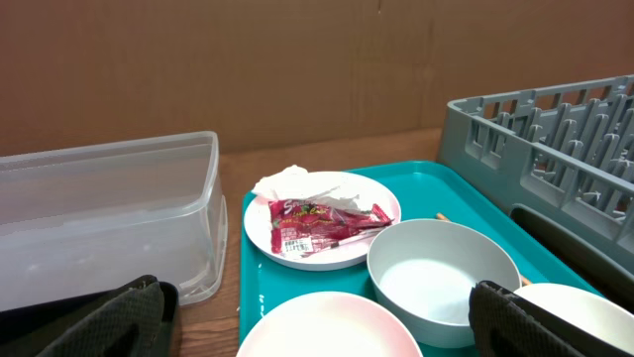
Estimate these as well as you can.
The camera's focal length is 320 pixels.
Which is positioned farther from the gripper's fingertips, the teal tray at (432, 191) or the red wrapper?
a: the red wrapper
b: the teal tray
Answer: b
right or left: where does the round pale plate at (327, 323) have to go to get to the teal tray at (432, 191)?
a: right
b: left
Answer: a
Ignoring horizontal offset, is the teal tray at (432, 191) down or up from the round pale plate at (327, 323) in the frame?
a: down
b: up
Answer: b
